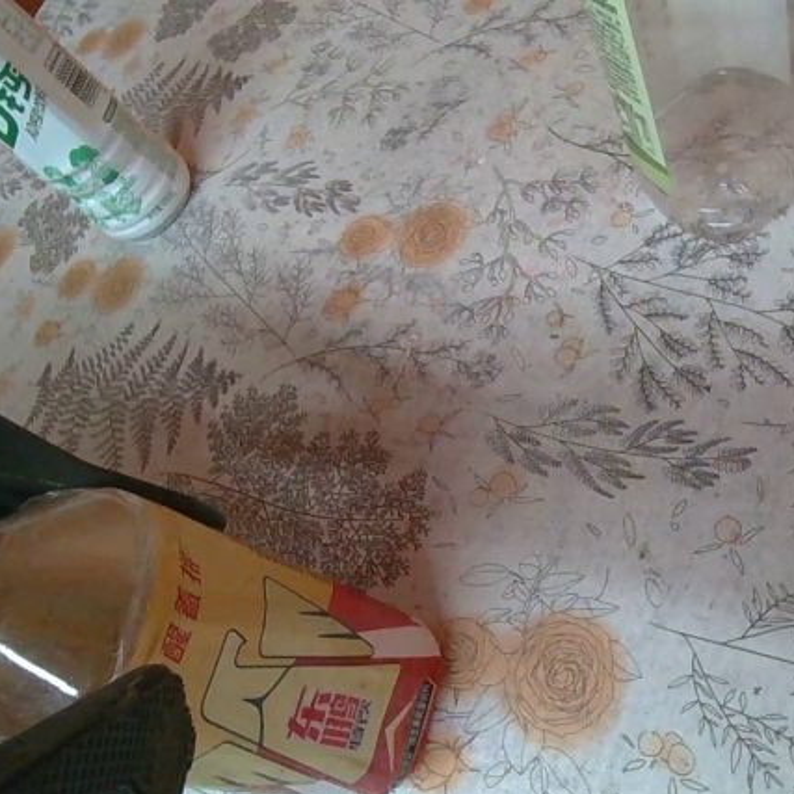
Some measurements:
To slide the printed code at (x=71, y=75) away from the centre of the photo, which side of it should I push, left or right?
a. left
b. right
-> b
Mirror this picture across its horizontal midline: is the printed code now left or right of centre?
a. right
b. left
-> b
